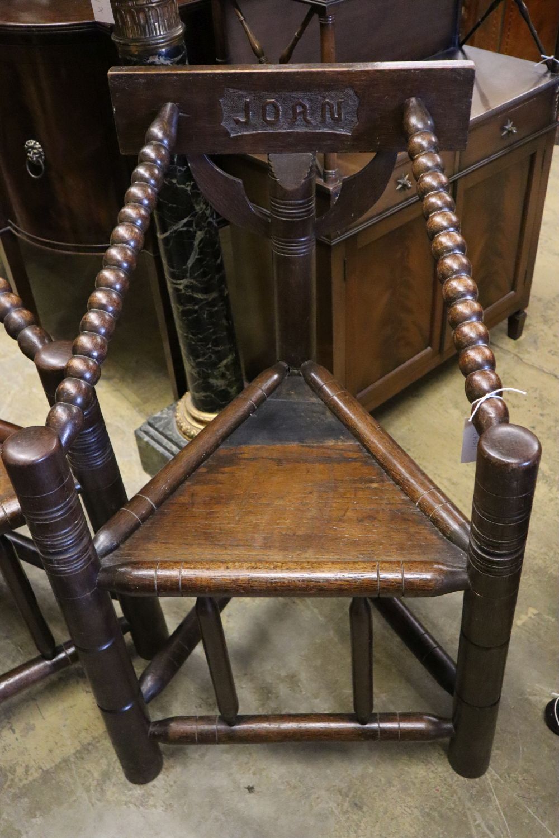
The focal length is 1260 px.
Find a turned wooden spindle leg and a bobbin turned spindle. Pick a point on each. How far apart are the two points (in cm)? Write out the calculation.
Turned wooden spindle leg: pixel (491, 586), depth: about 167.2 cm
Bobbin turned spindle: pixel (114, 281), depth: about 172.5 cm
Difference in the image plane: about 65.3 cm
Depth difference = 172.5 - 167.2 = 5.3 cm
Distance = sqrt(difference in the image plane^2 + depth difference^2) = sqrt(65.3^2 + 5.3^2) = 65.5 cm
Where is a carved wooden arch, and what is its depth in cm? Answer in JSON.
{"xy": [260, 220], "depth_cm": 201.8}
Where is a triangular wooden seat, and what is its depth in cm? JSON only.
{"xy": [290, 509], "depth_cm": 186.5}
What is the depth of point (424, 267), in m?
2.537
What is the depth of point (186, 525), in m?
1.845
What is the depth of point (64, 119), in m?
2.361
